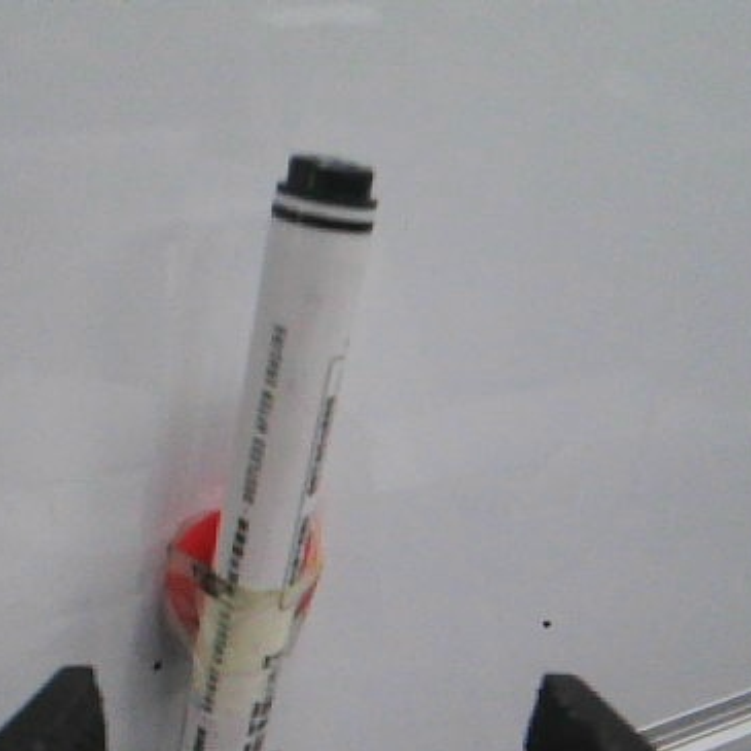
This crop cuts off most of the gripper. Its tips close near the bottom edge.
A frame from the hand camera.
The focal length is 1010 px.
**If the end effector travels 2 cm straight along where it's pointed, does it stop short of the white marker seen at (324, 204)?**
Yes.

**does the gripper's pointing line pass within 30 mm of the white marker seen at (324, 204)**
No.

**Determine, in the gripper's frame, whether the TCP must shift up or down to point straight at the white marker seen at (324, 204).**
Up.

